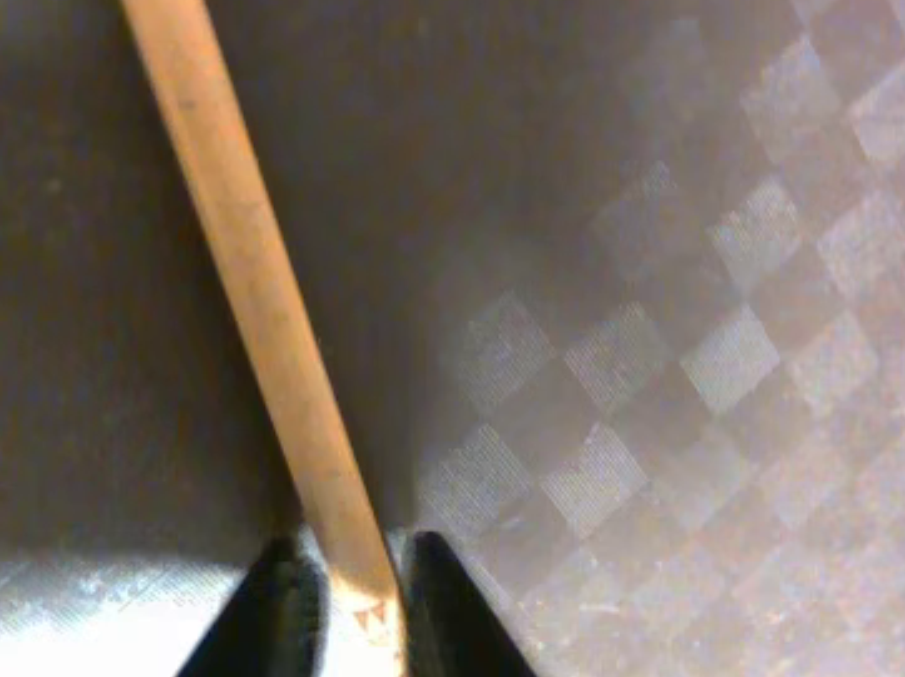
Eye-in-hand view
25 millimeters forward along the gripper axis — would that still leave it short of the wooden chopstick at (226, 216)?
no
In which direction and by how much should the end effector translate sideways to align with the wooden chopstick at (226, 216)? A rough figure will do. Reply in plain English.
In the left-right direction, the wooden chopstick at (226, 216) is displaced from the claw by 0.01 meters to the left.
